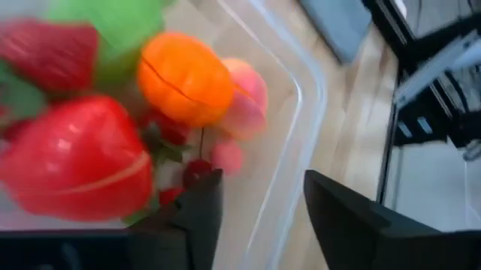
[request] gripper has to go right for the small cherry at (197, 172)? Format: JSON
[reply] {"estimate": false}
